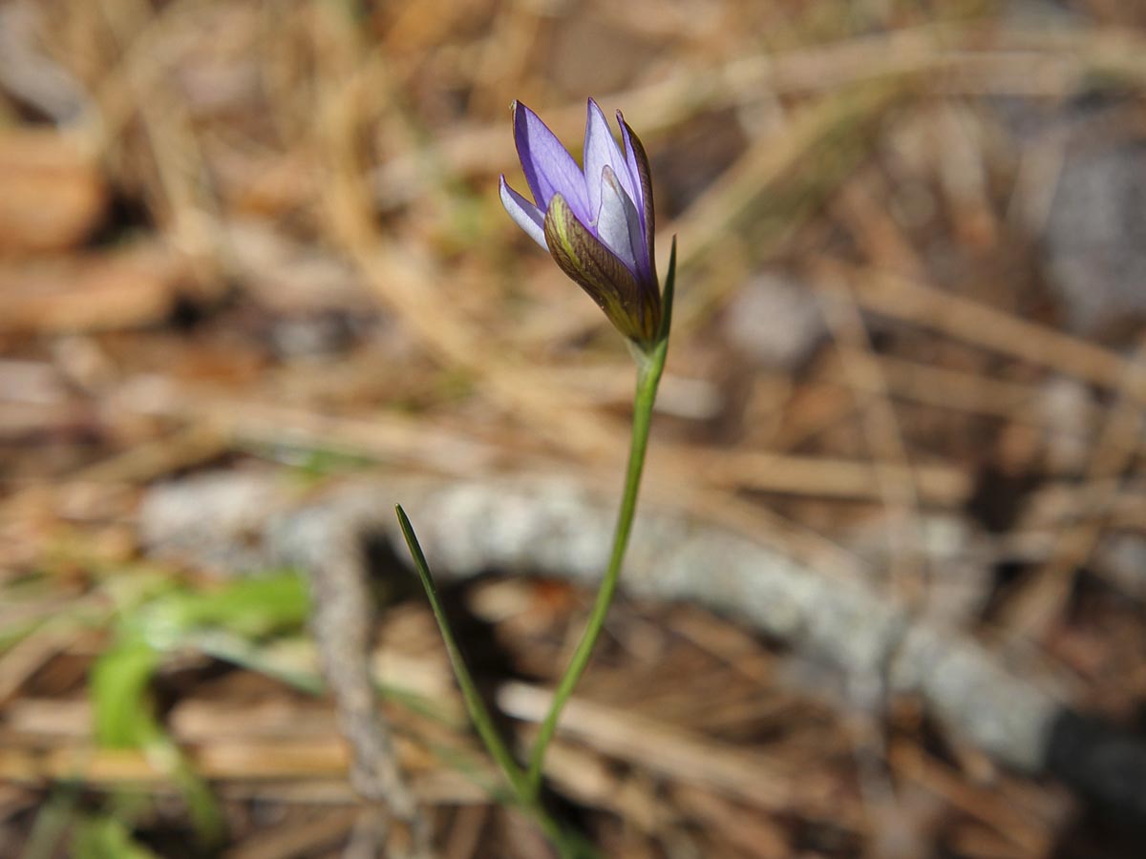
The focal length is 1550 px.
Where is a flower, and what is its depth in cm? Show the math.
Location: (592, 216)
Opposite edges: (519, 103), (652, 342)
Size in the image = sqrt((652 - 519)**2 + (342 - 103)**2) = 274 px
Real size ~ 2.3 cm
Distance from the camera = focal length * real size / size in the image = 1550 * 2.3 / 274 = 13.0 cm
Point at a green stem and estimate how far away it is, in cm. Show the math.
Location: (624, 522)
Opposite edges: (537, 792), (674, 239)
Size in the image = sqrt((674 - 537)**2 + (792 - 239)**2) = 570 px
Real size ~ 4.9 cm
Distance from the camera = focal length * real size / size in the image = 1550 * 4.9 / 570 = 13.3 cm
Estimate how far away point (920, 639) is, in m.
0.194
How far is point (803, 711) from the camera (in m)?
0.195
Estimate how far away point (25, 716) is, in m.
0.185
